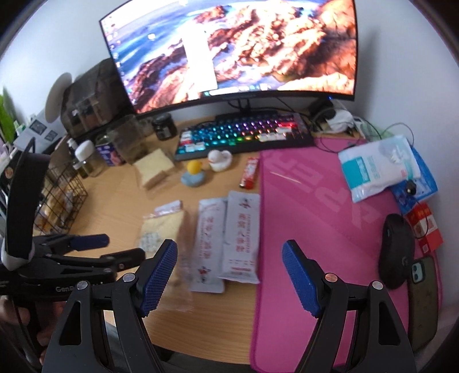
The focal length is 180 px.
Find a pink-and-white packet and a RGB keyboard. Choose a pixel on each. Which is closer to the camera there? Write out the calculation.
Pink-and-white packet: at (241, 245), depth ≈ 22.4 cm
RGB keyboard: at (258, 132), depth ≈ 36.8 cm
Compare the depths: 22.4 < 36.8
Closer: pink-and-white packet
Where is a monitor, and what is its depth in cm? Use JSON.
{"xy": [179, 53], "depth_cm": 27.2}
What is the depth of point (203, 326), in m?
0.171
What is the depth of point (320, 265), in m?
0.195
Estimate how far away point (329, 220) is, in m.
0.232
